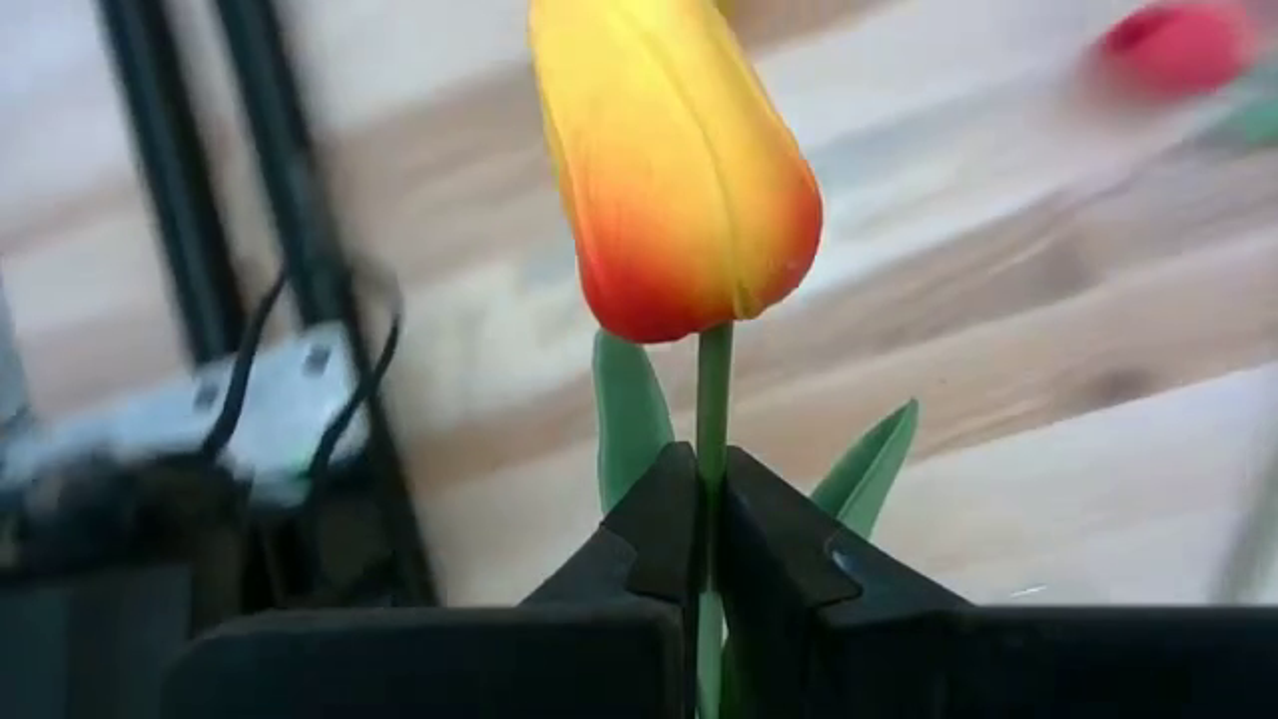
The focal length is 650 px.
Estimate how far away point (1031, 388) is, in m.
0.255
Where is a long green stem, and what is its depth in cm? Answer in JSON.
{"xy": [715, 338], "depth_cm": 9.5}
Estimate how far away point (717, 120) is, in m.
0.081
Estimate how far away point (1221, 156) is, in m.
0.248
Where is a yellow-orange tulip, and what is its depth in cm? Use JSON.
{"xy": [689, 192], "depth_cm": 8.1}
